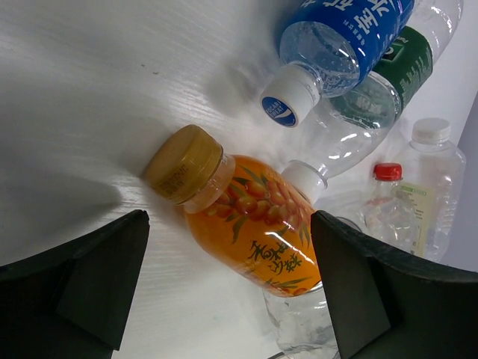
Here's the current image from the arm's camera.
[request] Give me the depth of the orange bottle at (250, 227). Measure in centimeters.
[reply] 14.7 cm.
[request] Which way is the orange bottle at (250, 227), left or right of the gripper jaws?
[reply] Right.
